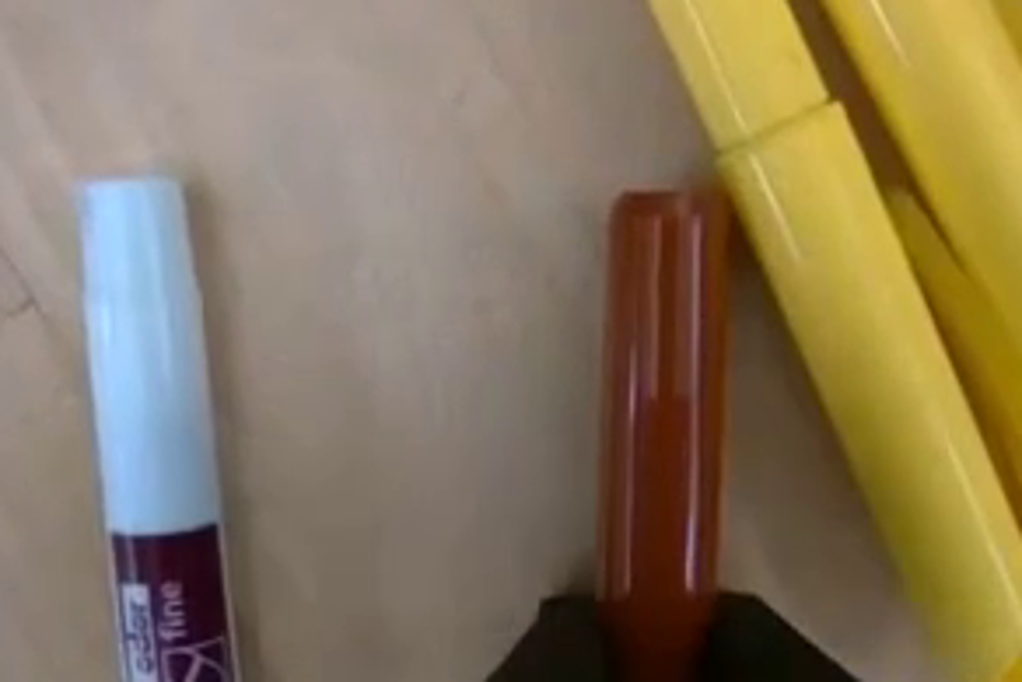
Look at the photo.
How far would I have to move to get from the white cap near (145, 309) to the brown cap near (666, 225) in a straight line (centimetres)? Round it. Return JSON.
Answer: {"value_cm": 4}
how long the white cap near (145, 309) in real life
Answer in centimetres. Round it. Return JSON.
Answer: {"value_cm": 3}
